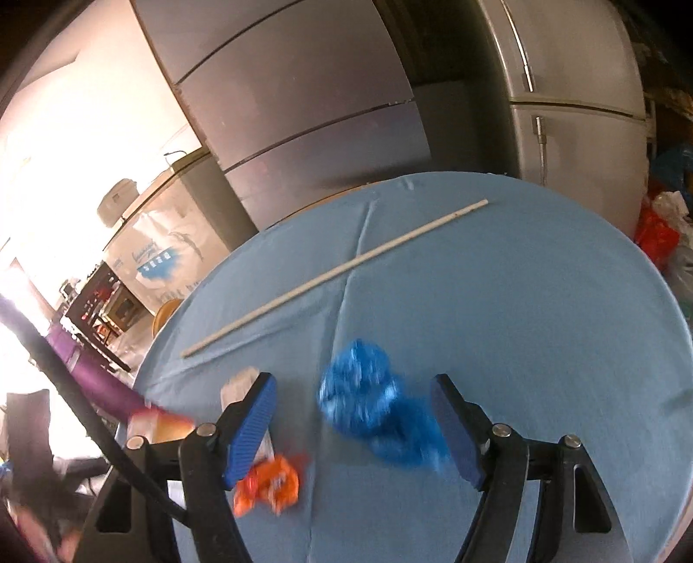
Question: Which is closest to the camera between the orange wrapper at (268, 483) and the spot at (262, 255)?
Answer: the orange wrapper at (268, 483)

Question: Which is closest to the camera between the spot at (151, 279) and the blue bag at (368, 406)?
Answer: the blue bag at (368, 406)

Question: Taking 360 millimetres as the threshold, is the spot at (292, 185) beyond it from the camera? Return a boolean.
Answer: true

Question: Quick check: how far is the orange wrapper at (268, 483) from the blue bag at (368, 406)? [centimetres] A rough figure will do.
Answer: approx. 12 centimetres

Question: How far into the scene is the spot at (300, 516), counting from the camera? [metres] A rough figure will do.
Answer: approx. 0.17 metres

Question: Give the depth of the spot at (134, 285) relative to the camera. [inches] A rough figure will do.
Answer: approx. 50 inches

